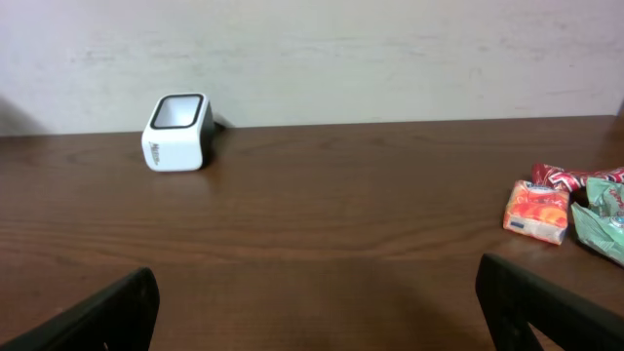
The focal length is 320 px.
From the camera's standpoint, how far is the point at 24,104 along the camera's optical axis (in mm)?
625

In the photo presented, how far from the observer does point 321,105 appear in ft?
1.99

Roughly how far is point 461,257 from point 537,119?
0.44 metres

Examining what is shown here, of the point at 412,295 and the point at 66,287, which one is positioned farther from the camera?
the point at 66,287

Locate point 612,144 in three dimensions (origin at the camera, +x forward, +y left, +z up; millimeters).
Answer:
(501, -485, 47)

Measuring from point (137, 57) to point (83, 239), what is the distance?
0.35 metres

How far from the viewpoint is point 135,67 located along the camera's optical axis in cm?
57.9

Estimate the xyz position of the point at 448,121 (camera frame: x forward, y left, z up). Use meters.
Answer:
(0.610, -0.268, 0.102)

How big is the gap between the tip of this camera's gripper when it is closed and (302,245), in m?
0.25

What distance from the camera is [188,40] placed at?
55.1 centimetres

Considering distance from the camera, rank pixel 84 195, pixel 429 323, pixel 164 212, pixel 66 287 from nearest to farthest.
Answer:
1. pixel 429 323
2. pixel 66 287
3. pixel 164 212
4. pixel 84 195

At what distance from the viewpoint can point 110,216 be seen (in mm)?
406

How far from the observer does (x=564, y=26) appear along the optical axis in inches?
20.65

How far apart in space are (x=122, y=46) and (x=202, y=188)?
1.068 feet

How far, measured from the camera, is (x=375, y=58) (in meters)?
0.56

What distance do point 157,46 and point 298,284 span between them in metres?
0.49

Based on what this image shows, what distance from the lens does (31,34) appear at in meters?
0.56

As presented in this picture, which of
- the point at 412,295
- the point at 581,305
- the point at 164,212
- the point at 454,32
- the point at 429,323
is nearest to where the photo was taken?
the point at 581,305

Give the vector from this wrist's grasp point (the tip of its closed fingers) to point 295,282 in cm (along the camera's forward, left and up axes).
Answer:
(20.8, 1.3, -6.8)

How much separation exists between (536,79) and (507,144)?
0.16 metres

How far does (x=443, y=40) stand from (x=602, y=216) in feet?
1.20

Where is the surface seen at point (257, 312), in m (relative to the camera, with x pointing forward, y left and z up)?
(0.277, 0.045, -0.121)

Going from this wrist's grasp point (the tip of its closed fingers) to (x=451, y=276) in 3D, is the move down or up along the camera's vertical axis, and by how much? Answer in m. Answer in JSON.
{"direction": "down", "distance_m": 0.062}

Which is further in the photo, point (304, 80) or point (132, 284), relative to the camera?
point (304, 80)

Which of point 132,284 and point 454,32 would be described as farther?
point 454,32

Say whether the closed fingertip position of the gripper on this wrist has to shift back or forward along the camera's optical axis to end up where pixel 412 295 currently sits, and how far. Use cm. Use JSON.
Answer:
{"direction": "forward", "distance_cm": 18.8}

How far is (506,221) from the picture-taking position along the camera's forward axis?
1.121 feet
